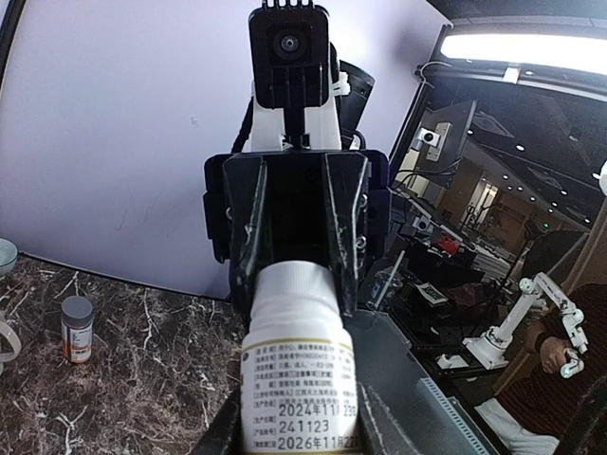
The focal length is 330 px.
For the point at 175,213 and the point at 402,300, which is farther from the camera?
point at 402,300
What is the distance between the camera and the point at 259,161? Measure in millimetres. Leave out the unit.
149
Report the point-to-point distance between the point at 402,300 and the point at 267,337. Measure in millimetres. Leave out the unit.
3465
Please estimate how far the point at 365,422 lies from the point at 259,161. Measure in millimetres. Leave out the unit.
117
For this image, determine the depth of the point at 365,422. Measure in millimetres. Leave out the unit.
70
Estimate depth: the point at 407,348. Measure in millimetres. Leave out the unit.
897
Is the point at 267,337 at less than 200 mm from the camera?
yes
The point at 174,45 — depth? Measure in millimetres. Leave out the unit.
580
